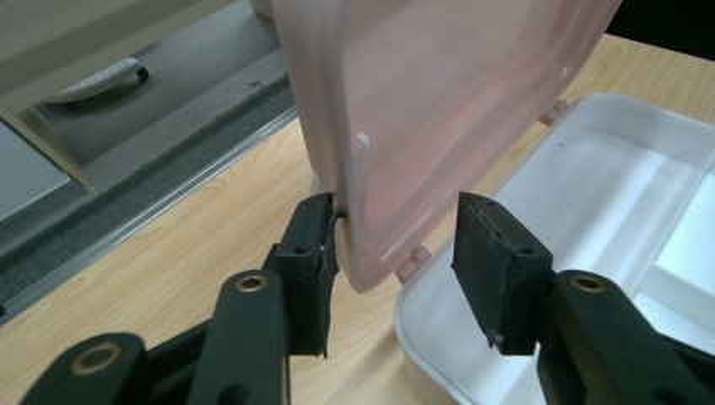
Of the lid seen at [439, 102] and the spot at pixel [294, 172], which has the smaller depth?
The lid seen at [439, 102]

